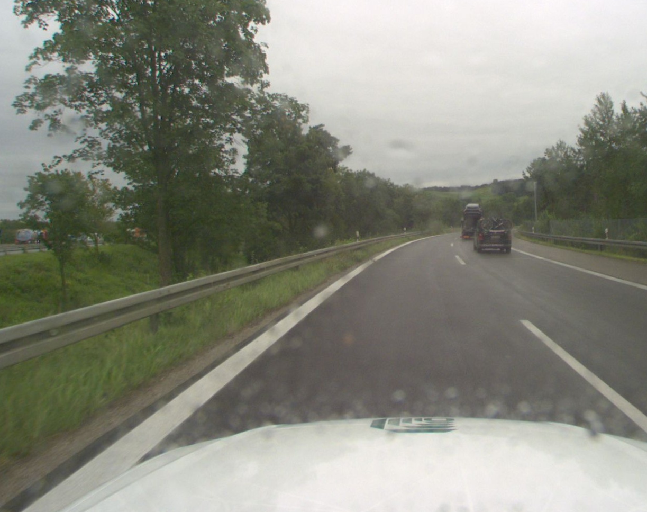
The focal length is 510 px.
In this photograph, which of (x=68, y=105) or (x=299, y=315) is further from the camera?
(x=68, y=105)

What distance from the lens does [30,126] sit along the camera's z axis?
56.8ft

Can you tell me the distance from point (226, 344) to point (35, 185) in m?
36.5

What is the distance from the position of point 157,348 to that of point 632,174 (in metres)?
28.4

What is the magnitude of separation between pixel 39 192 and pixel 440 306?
1375 inches

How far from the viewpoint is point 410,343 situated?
262 inches

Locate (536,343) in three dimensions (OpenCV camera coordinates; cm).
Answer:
(280, 113, 642)

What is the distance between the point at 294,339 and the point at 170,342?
1632mm

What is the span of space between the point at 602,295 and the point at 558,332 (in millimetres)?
4413

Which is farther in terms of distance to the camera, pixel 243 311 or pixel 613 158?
pixel 613 158

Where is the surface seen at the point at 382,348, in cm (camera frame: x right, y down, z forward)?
(78, 113, 646)

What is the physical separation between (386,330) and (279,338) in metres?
1.54

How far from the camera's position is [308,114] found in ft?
57.8

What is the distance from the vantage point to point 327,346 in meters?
6.88

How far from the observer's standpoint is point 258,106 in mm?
17027

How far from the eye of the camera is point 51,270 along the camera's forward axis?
48.1 meters

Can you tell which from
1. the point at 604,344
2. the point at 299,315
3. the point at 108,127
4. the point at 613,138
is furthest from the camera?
the point at 613,138

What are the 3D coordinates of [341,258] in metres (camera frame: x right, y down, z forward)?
(0.85, 0.07, 20.31)

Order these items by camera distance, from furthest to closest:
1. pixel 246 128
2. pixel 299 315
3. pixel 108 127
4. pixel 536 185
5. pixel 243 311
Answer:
pixel 536 185, pixel 246 128, pixel 108 127, pixel 299 315, pixel 243 311

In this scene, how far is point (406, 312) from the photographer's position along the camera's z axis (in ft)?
30.4

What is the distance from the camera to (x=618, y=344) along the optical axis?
242 inches

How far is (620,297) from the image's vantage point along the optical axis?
10.2 meters

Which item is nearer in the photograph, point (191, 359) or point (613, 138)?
point (191, 359)
